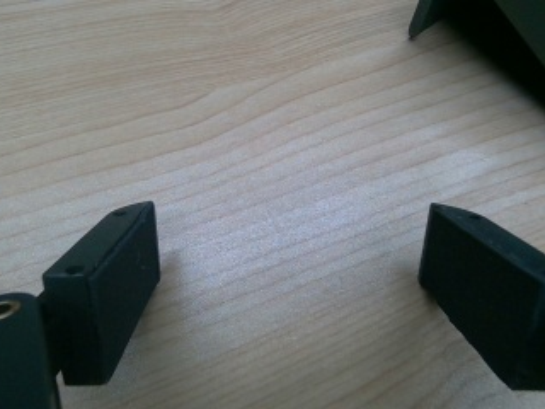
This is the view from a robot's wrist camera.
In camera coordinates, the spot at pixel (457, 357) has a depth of 9.9 cm.
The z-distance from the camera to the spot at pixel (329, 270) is 10.9 cm.
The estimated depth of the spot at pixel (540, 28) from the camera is 12.4 cm.
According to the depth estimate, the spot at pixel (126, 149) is 12.5 cm from the camera.
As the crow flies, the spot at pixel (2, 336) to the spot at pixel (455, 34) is 18.5 cm.
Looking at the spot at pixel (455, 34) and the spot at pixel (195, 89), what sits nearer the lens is the spot at pixel (195, 89).
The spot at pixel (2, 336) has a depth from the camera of 5.3 cm.
